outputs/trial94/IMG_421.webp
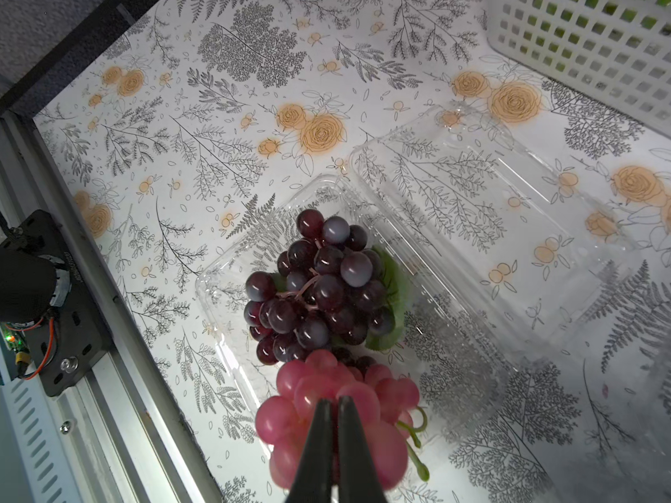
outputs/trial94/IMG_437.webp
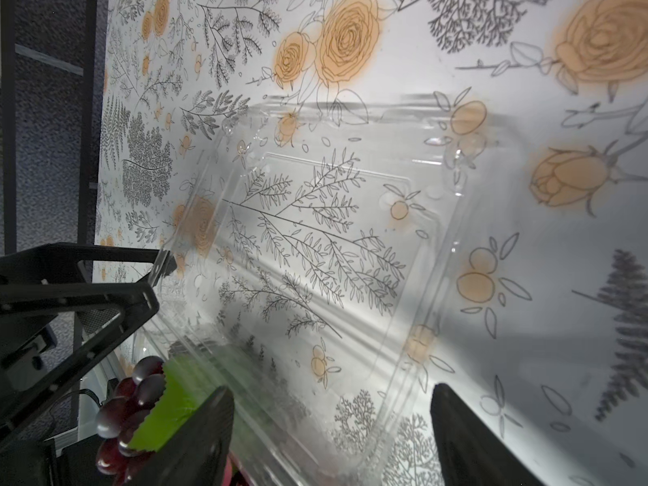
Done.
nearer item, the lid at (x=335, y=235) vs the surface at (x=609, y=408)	the surface at (x=609, y=408)
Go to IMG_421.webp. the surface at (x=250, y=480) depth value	206 mm
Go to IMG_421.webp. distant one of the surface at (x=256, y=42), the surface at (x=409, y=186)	the surface at (x=256, y=42)
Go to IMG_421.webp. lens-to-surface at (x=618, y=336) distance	187 mm
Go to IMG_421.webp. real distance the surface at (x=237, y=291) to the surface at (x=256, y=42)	278 mm
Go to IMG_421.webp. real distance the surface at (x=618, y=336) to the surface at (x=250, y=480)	270 mm
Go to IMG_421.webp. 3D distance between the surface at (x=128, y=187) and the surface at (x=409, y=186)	304 mm
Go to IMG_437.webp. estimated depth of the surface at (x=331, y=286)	149 mm
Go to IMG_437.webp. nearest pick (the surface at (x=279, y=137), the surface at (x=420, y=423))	the surface at (x=420, y=423)
